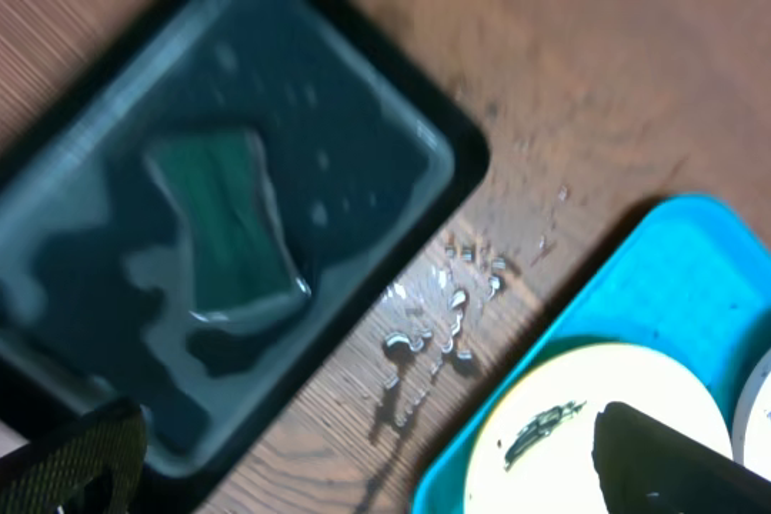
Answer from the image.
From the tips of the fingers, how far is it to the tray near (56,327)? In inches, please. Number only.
8.8
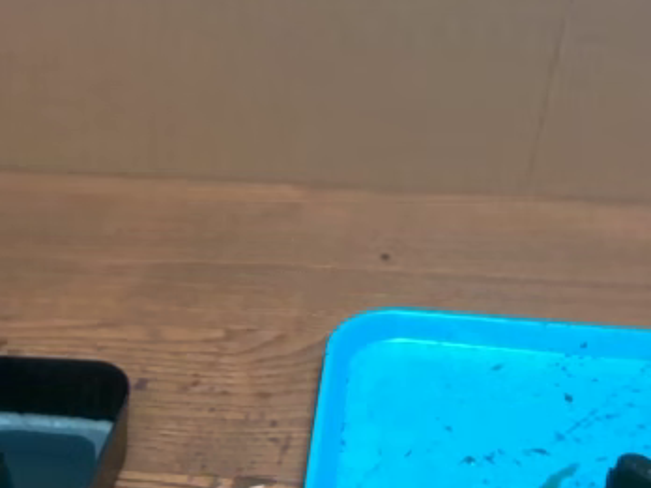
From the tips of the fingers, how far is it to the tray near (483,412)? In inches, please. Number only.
10.4
